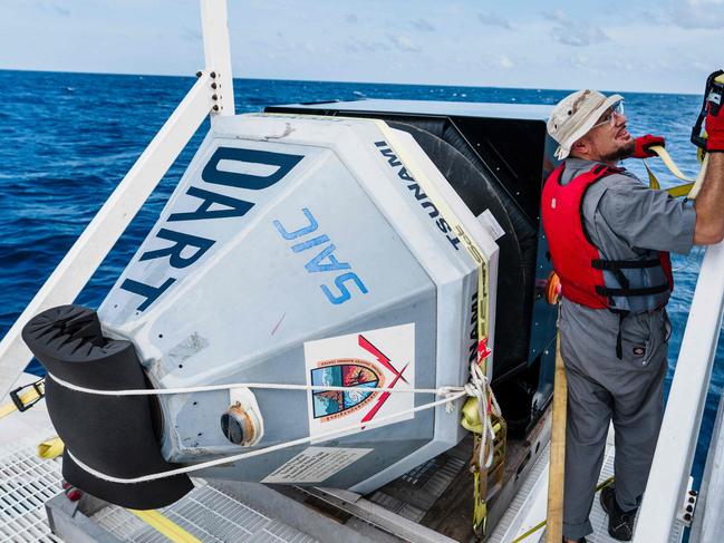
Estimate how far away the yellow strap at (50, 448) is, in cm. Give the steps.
Edges: (37, 448), (63, 448)
True size ≈ 9.5 cm
Apparent size = 63 − 37 = 26 px
Focal length ≈ 600 px
Depth = focal length × true size / apparent size = 600 × 9.5 / 26 = 219.2 cm
